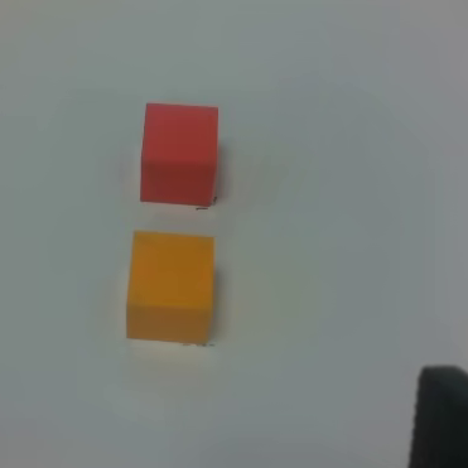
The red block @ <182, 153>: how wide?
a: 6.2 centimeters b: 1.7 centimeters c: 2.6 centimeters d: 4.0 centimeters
d: 4.0 centimeters
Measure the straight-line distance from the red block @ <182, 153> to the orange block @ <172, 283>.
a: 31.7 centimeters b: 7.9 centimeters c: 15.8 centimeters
b: 7.9 centimeters
